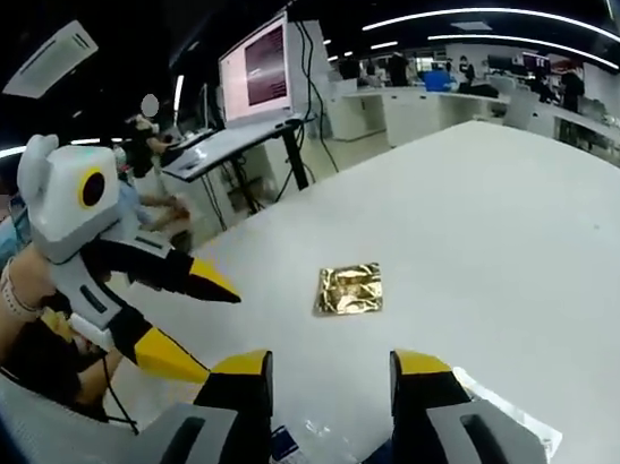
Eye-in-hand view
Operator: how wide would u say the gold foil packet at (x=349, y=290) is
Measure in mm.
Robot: The true width of the gold foil packet at (x=349, y=290) is 63 mm.
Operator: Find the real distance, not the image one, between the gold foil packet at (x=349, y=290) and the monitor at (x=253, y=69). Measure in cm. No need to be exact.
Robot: The Euclidean distance from the gold foil packet at (x=349, y=290) to the monitor at (x=253, y=69) measures 55 cm.
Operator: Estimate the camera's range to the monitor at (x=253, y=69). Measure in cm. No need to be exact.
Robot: Looking through the camera, the monitor at (x=253, y=69) is about 43 cm away.
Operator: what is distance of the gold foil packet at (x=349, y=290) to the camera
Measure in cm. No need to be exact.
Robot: The z-distance from the camera to the gold foil packet at (x=349, y=290) is 23 cm.
